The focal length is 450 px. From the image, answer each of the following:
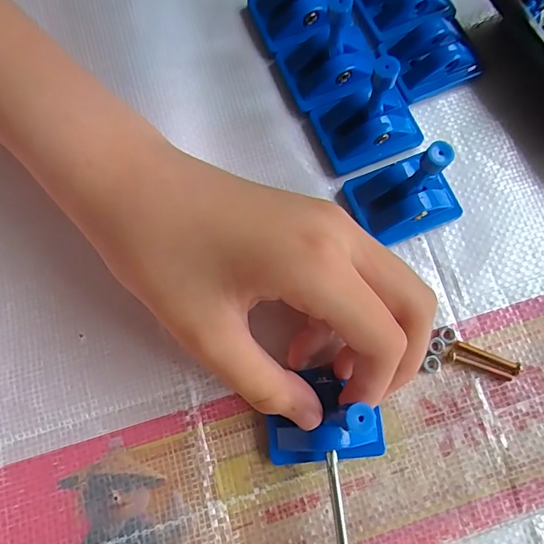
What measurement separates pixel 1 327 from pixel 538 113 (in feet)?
0.862

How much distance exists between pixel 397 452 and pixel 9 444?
15.0 cm

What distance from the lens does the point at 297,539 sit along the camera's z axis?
16.8 centimetres

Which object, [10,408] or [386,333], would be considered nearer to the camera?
[386,333]

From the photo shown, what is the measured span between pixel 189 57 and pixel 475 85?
0.141 metres

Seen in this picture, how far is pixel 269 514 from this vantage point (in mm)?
171

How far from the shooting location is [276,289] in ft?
0.439

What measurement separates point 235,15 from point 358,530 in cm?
24.1

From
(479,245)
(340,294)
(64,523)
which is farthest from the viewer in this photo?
(479,245)

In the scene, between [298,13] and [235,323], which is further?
[298,13]

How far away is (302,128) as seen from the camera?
0.702 ft

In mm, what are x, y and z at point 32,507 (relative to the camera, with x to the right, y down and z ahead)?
(-89, 87, 167)

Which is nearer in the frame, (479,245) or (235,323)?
(235,323)

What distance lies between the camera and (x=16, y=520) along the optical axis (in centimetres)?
16.6

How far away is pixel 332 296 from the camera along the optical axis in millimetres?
133

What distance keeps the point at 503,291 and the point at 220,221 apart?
131mm

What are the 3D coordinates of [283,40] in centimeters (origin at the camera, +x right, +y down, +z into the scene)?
(0.5, -11.2, 21.8)

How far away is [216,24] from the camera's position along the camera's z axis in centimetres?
22.7

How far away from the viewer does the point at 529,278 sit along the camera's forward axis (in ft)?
0.648

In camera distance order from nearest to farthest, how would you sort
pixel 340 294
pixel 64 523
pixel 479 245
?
pixel 340 294 → pixel 64 523 → pixel 479 245

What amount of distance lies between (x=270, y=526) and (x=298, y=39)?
8.28 inches

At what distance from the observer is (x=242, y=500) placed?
0.171 meters

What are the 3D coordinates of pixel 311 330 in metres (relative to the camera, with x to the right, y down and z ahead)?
(0.016, 0.023, 0.181)
